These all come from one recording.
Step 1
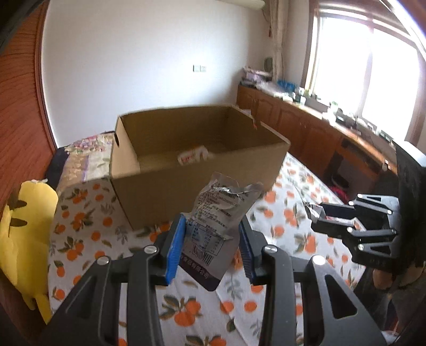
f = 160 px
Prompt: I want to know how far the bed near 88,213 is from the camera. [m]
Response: 0.25 m

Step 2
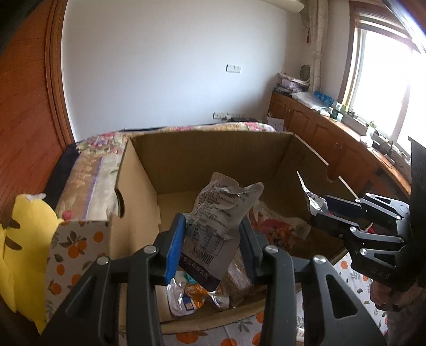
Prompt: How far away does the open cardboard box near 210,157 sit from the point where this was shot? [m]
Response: 0.28 m

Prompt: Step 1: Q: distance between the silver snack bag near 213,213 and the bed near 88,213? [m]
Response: 0.29 m

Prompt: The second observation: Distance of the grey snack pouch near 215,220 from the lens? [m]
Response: 0.11 m

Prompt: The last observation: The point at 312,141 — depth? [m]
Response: 1.39 m

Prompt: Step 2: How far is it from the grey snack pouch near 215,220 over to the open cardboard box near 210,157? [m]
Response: 0.18 m

